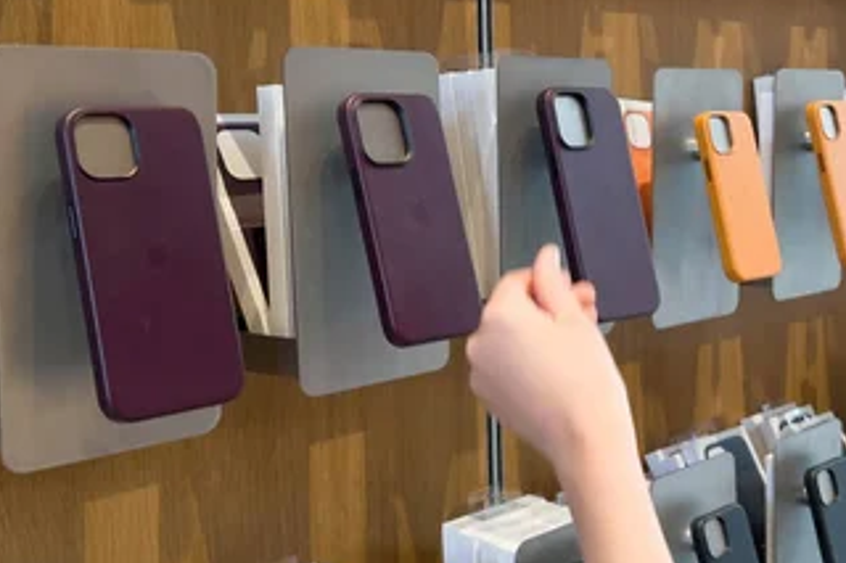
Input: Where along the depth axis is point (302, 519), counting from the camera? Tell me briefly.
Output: Roughly 49.7 in from the viewpoint.
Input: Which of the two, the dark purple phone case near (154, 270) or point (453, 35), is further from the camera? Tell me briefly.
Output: Point (453, 35) is more distant.
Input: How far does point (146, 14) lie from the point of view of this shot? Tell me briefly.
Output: It's 45.4 in away.
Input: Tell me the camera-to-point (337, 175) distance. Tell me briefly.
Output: Maybe 43.2 in.
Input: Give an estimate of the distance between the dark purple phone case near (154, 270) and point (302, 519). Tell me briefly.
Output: Best guess: 13.4 in.
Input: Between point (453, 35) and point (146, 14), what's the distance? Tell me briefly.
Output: They're about 10.7 in apart.
